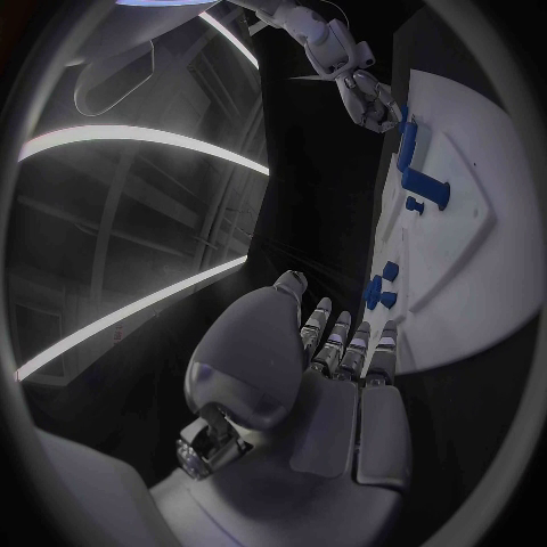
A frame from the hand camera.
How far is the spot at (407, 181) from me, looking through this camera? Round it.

0.08 meters

